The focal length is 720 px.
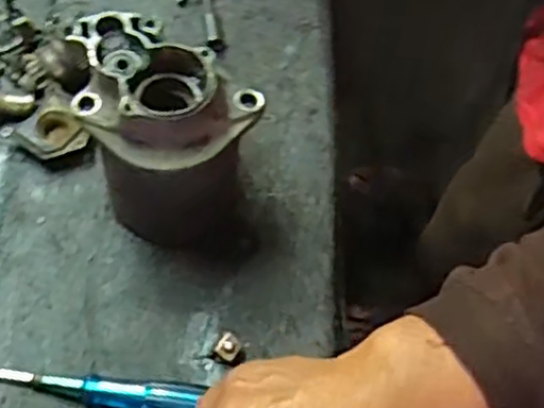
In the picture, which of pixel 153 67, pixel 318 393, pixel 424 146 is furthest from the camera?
pixel 424 146

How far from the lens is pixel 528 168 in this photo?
0.726m

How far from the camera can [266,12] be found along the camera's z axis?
728 mm

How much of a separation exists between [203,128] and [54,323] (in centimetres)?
20.0

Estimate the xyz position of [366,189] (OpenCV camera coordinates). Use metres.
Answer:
(0.188, -0.034, 1.537)

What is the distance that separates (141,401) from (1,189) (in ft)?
0.744

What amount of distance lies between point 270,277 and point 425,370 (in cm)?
25.0

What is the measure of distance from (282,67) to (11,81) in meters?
0.266

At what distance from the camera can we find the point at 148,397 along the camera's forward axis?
0.526m

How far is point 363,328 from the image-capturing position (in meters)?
1.416

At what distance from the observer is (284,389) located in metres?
0.369

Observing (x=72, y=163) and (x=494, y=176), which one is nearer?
(x=72, y=163)

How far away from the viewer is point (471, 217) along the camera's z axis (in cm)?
83.2

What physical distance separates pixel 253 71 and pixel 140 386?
32.0cm

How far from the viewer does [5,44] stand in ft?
2.223

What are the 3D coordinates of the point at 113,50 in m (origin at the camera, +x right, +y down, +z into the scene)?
(-0.119, -0.115, 0.517)

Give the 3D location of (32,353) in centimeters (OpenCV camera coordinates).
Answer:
(-18.6, 11.5, 54.7)

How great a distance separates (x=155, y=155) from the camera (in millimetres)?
496

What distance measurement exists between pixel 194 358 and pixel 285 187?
0.168m

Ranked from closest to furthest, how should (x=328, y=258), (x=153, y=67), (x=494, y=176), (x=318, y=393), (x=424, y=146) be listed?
(x=318, y=393) < (x=153, y=67) < (x=328, y=258) < (x=494, y=176) < (x=424, y=146)

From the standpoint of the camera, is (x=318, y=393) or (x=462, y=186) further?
(x=462, y=186)

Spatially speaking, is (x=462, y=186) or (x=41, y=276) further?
(x=462, y=186)

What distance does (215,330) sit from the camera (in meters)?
0.581
